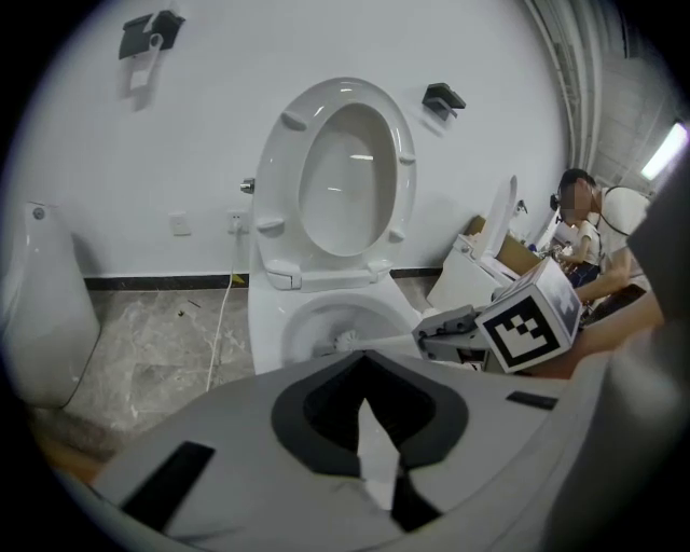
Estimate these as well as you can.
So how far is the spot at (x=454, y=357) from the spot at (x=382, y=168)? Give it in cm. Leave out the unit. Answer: 39
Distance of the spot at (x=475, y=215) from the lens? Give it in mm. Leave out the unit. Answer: 1070
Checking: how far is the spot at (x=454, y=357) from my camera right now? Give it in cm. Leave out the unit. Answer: 17
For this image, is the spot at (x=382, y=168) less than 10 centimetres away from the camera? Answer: no
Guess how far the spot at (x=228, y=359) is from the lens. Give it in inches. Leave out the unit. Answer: 18
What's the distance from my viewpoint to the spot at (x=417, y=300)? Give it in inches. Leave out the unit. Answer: 42
